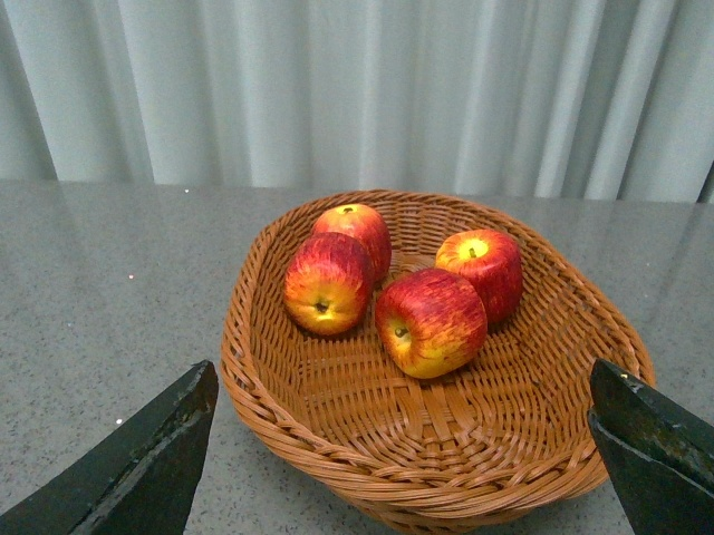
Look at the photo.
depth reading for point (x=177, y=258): 46.1 cm
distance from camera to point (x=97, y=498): 6.1 cm
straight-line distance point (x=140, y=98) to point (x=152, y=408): 63.1 cm
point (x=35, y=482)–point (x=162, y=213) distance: 38.8 cm
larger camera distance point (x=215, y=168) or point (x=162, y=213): point (x=215, y=168)
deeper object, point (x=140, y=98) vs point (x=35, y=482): point (x=140, y=98)
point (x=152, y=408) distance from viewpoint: 8.0 cm
